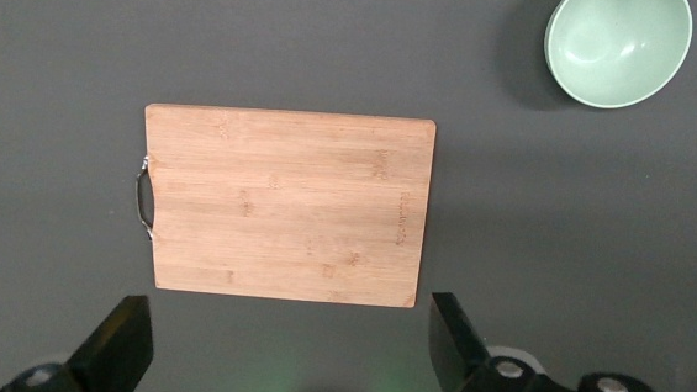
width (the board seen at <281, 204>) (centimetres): 33
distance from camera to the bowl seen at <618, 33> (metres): 0.50
